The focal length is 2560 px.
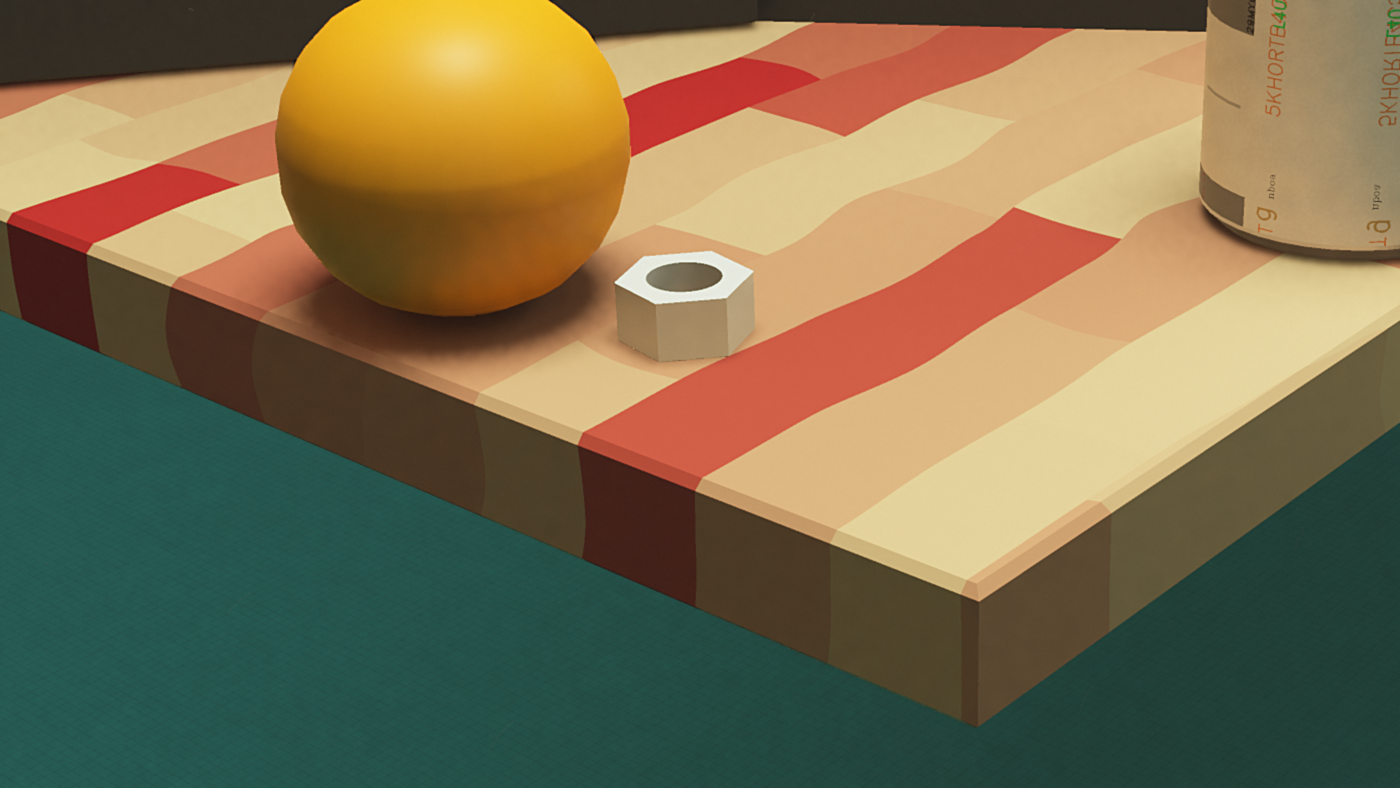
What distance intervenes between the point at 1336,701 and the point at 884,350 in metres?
1.376

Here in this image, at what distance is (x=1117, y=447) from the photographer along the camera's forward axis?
493mm

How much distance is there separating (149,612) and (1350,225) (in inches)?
61.82

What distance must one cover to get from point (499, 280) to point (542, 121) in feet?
0.116

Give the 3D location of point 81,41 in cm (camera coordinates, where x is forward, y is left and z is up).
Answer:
(71.2, 17.2, 9.8)

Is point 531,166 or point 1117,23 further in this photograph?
point 1117,23

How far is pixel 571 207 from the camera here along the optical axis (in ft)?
1.750

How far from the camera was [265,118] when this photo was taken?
685 mm

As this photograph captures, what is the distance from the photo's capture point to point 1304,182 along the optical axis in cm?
56.2

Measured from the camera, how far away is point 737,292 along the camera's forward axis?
21.13 inches

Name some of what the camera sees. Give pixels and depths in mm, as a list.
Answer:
- nut (685, 306): 531 mm

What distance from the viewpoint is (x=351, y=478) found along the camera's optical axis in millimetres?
2202

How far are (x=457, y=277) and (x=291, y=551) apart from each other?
1.590 metres

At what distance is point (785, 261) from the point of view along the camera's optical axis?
583mm

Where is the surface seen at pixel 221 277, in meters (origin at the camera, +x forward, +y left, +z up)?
(0.587, 0.110, 0.027)

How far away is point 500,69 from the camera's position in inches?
20.61

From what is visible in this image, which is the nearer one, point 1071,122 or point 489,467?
point 489,467
